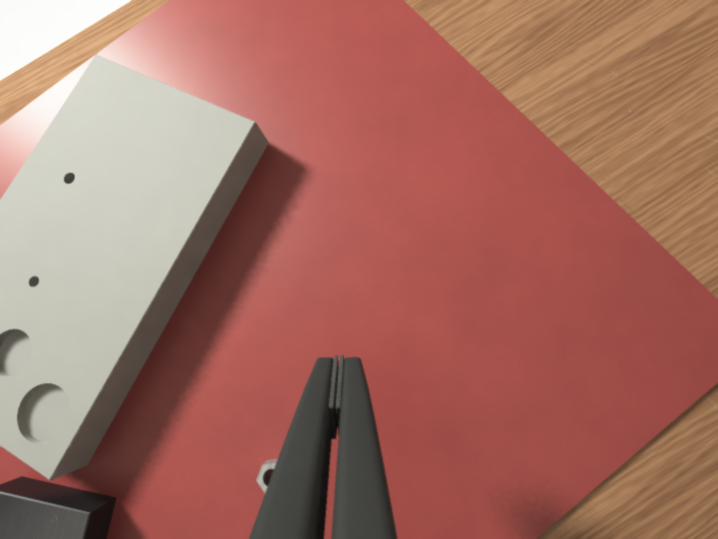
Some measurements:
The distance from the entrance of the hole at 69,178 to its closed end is 0.3 centimeters.
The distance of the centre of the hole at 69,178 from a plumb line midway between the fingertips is 18.2 centimeters.
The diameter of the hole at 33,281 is 0.6 centimeters.
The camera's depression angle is 78 deg.
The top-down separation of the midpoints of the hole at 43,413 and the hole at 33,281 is 6.6 centimeters.
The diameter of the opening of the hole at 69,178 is 0.7 centimeters.
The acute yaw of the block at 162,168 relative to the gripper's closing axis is 63 deg.
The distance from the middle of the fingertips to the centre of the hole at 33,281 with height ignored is 17.0 centimeters.
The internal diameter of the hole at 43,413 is 2.8 centimeters.
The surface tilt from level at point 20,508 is 0 deg.
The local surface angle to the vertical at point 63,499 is 0 deg.
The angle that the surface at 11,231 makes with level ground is 0 deg.
